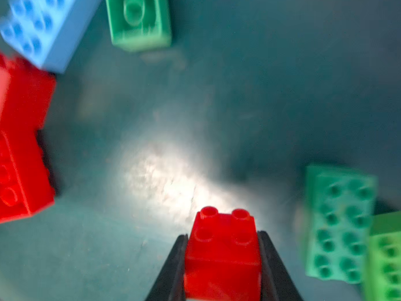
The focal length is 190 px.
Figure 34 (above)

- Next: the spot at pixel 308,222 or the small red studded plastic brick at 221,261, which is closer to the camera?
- the small red studded plastic brick at 221,261
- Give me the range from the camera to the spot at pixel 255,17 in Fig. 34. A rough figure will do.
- 121 mm
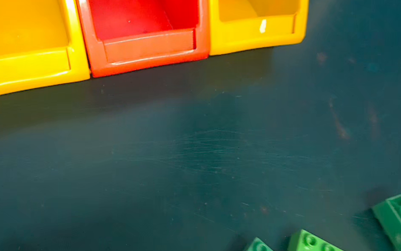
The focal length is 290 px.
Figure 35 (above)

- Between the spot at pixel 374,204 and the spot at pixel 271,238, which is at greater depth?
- the spot at pixel 374,204
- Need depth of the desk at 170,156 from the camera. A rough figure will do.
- 266 mm
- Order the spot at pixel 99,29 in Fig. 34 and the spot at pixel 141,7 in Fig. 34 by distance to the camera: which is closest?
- the spot at pixel 141,7 in Fig. 34
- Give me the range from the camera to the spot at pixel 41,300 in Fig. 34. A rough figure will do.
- 193 mm
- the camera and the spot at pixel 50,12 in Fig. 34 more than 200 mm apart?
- no
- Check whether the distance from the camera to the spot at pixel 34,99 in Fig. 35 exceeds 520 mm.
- no
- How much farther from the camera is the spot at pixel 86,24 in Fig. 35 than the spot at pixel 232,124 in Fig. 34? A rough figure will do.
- 101 mm
